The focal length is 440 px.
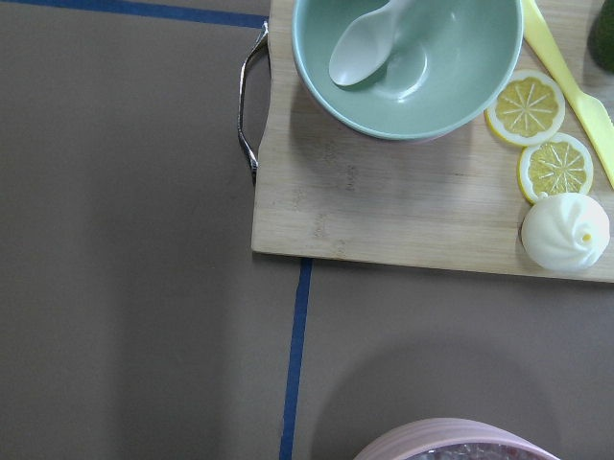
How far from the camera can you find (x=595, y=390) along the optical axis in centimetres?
35.3

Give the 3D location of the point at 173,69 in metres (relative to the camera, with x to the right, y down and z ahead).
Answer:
(-0.104, -0.123, 0.342)

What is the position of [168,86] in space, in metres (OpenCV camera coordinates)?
(-0.108, -0.110, 0.342)

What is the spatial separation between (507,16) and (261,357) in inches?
11.43

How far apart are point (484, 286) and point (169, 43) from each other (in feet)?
1.016

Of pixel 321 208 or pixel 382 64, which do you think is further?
pixel 321 208

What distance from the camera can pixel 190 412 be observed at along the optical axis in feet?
1.140

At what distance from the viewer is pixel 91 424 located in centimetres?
34.6

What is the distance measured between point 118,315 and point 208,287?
73 mm

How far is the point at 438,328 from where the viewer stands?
35.0 centimetres

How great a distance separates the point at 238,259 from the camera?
34.6cm

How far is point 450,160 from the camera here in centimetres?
33.9

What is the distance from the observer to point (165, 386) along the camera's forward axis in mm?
347

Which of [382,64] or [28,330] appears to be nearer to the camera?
[382,64]

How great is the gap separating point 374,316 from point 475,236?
10.0 centimetres

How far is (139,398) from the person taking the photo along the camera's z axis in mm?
347

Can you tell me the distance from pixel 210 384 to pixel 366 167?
0.208 meters

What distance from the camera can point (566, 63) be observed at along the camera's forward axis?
0.337 metres

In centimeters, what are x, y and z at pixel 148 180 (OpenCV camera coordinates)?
(-12.4, -3.7, 34.4)

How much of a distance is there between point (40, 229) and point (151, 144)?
0.108 metres

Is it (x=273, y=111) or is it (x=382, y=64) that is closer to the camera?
(x=382, y=64)
